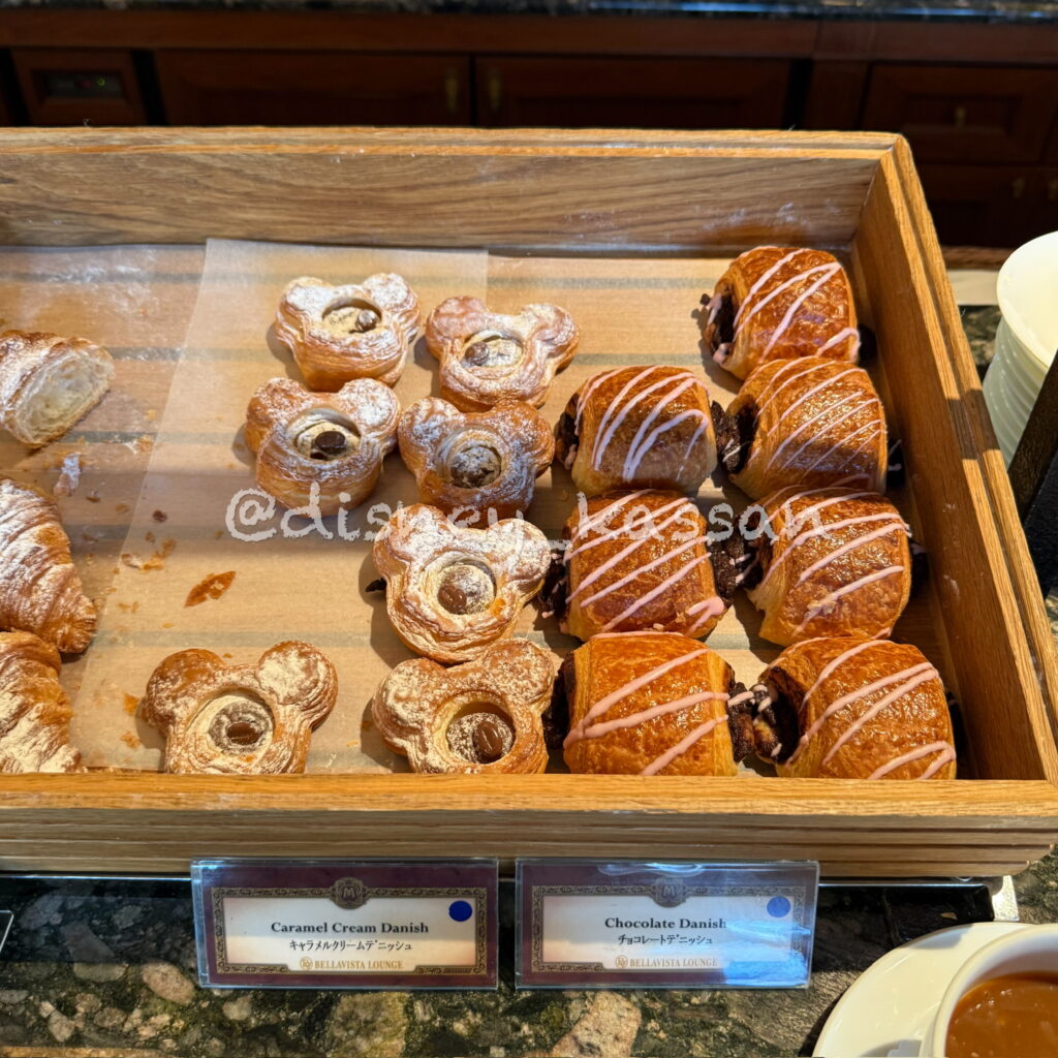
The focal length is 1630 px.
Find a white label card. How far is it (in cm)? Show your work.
Position in the image: (346, 924)
Opposite edges: (195, 922), (494, 926)
Apparent size = √((494 − 195)² + (926 − 922)²) = 299 px
True size ≈ 10.6 cm
Depth = focal length × true size ÷ apparent size = 1630 × 10.6 ÷ 299 = 57.8 cm
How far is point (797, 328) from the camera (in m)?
0.743
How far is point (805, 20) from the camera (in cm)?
94.1
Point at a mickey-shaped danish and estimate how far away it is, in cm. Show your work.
Position in the image: (240, 710)
Opposite edges: (147, 720), (336, 697)
Apparent size = √((336 − 147)² + (720 − 697)²) = 190 px
True size ≈ 7.5 cm
Depth = focal length × true size ÷ apparent size = 1630 × 7.5 ÷ 190 = 64.3 cm
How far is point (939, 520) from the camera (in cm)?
67.5
